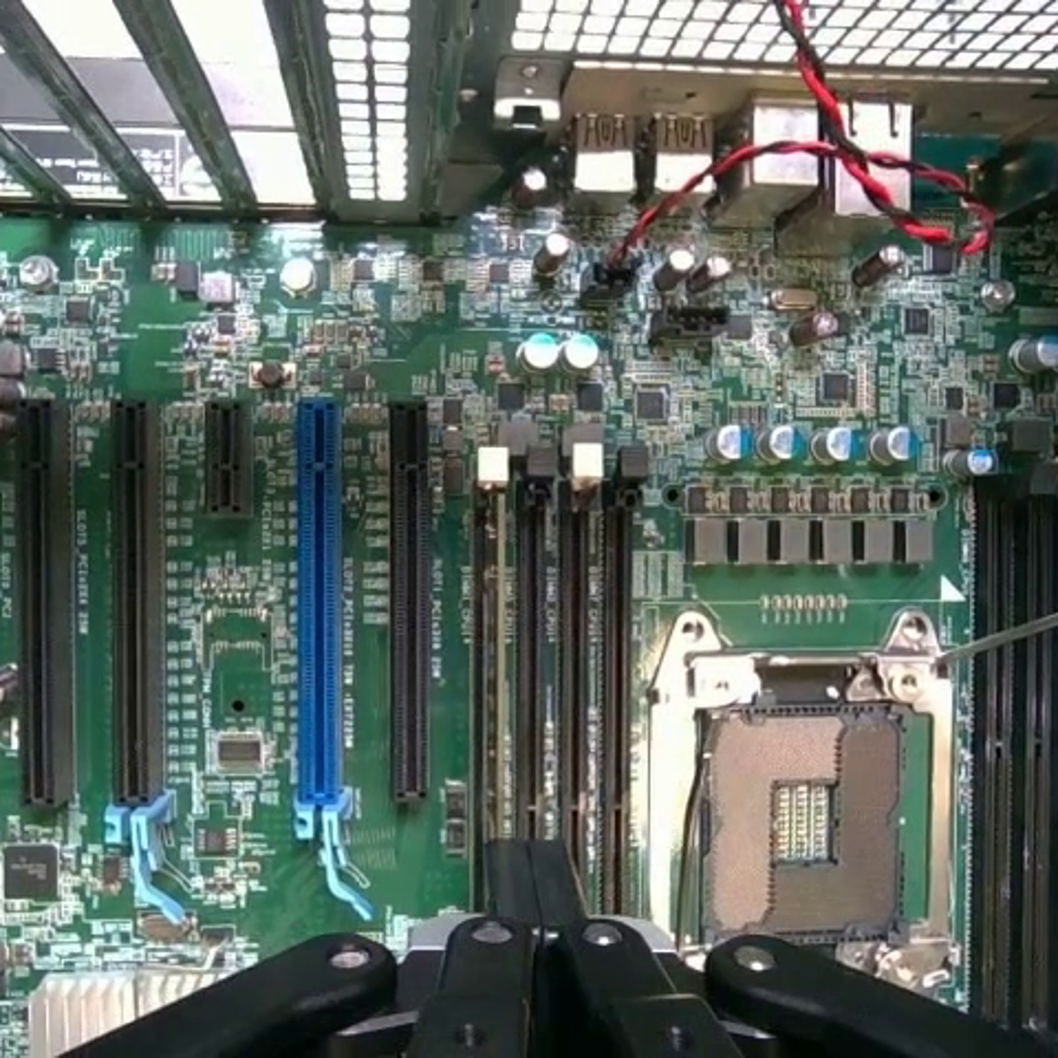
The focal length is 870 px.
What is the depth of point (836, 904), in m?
0.213
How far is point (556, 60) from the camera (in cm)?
17.1
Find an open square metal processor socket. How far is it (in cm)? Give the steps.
Pixel: (799, 803)
Edge pixels: (644, 781), (952, 778)
Span in pixels = √((952 − 644)² + (781 − 778)²) = 308 px
Actual span ≈ 7.9 cm
Distance from the camera = focal length × actual span ÷ span in pixels = 870 × 7.9 ÷ 308 = 22.3 cm
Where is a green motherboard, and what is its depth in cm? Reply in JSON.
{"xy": [245, 598], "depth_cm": 20.4}
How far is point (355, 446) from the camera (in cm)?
20.5
